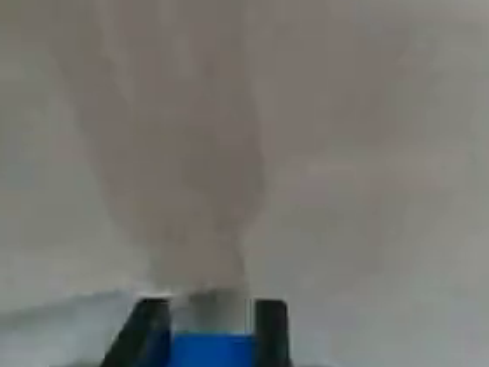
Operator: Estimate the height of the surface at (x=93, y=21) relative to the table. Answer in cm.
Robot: roughly 0.0 cm
